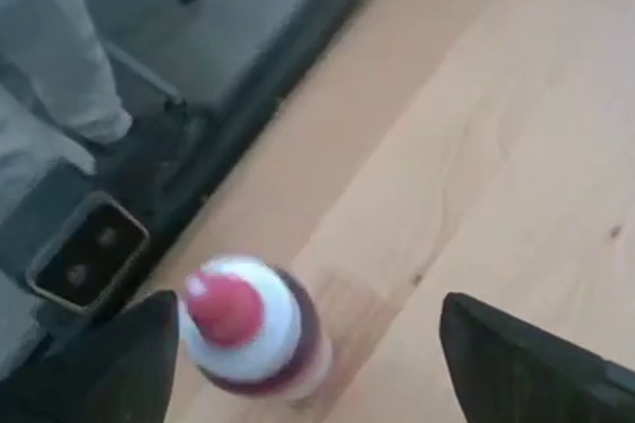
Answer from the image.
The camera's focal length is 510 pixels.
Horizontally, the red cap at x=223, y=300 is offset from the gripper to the left.
